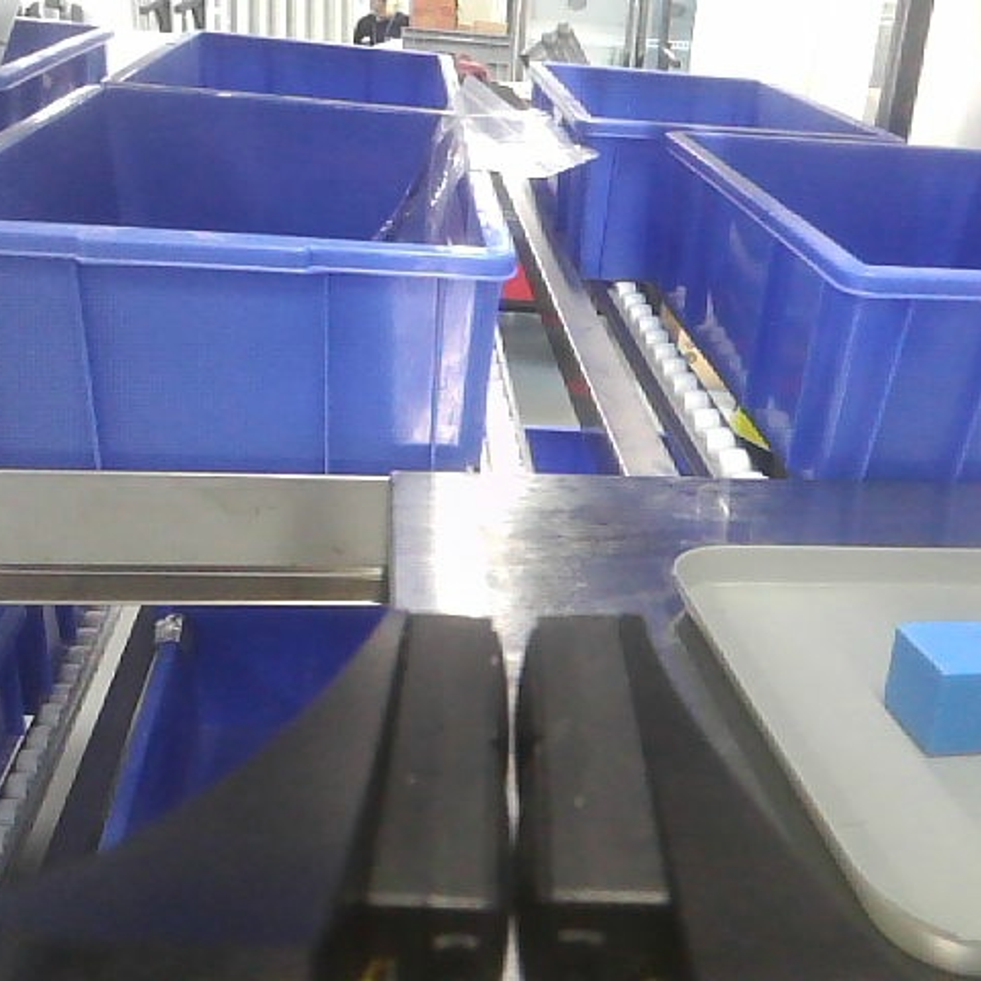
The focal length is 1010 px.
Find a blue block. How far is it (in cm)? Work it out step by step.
Position in the image: (955, 683)
Opposite edges: (959, 622), (959, 753)
Size in the image = 753 - 622 = 131 px
Physical size ≈ 4.8 cm
Depth = focal length * physical size / size in the image = 1010 * 4.8 / 131 = 37.0 cm
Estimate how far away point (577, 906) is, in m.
0.07
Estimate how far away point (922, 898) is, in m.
0.30
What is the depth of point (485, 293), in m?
0.59
